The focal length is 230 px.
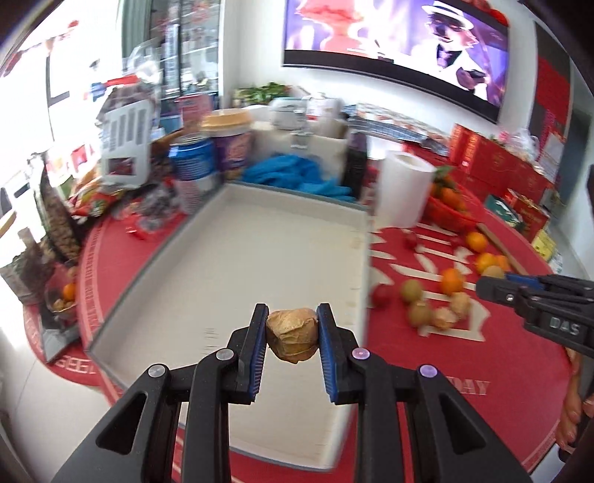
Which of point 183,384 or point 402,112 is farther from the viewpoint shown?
point 402,112

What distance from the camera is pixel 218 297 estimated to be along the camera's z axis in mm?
214

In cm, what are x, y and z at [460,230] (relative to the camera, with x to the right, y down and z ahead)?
(29.3, -4.0, 31.5)

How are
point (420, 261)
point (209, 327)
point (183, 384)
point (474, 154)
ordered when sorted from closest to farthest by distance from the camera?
1. point (183, 384)
2. point (209, 327)
3. point (420, 261)
4. point (474, 154)

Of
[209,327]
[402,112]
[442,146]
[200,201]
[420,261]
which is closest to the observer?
[209,327]

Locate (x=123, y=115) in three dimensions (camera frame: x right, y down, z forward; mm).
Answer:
(-265, -217, 236)

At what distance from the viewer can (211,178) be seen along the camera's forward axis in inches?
11.20

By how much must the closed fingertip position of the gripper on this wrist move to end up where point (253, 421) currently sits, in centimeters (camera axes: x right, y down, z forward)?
(-2.8, 9.0, 0.4)

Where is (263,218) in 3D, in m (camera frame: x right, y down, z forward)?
(-0.038, -0.048, 0.308)

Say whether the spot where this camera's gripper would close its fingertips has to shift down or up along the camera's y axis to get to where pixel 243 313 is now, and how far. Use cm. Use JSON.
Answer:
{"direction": "down", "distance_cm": 2.1}

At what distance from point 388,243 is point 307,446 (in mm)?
259

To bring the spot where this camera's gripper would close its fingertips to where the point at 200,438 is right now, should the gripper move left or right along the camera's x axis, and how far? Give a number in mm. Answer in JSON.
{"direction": "left", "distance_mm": 23}

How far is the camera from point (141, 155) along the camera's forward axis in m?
0.252

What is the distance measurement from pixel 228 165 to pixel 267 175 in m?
0.061

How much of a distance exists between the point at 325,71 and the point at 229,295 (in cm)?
197.0

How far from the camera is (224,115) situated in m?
0.261

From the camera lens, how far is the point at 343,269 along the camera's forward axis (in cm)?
25.0

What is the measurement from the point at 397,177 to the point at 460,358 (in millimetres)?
240

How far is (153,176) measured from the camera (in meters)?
0.321

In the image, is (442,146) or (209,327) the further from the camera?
(442,146)

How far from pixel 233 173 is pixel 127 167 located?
0.178 metres

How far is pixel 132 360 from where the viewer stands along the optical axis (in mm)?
153

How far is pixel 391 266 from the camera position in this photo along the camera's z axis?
0.261 metres

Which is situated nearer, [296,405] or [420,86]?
[296,405]

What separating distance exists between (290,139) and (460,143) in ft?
4.976

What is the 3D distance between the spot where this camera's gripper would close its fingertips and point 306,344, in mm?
33

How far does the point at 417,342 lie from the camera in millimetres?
188
